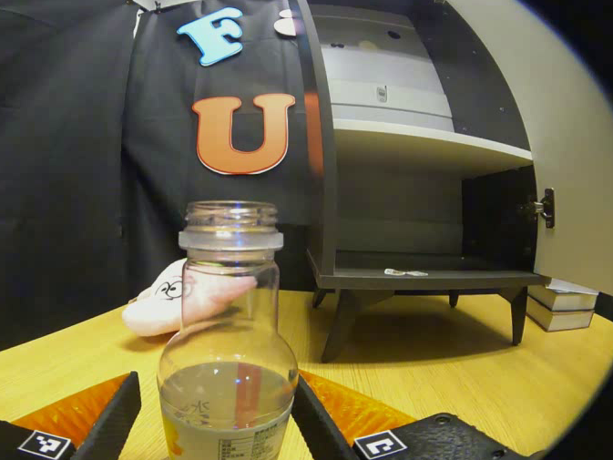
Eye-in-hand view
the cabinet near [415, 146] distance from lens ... 0.374 meters
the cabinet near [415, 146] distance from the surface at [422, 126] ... 0.316 meters
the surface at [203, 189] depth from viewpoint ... 0.782 meters
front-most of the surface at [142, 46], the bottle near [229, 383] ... the bottle near [229, 383]
